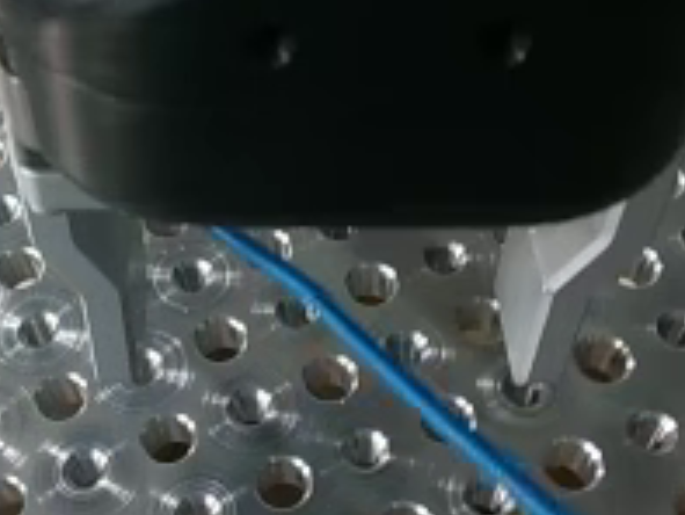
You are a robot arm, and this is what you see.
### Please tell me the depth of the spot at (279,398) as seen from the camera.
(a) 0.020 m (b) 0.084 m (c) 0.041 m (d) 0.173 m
d

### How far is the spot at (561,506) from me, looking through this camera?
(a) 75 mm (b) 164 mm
b

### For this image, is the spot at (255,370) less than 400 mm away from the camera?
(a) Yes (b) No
a

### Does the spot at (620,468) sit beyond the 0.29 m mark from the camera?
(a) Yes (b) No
b

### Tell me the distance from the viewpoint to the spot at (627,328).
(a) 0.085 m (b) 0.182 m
b

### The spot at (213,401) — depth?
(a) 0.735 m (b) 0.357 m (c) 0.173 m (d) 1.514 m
c

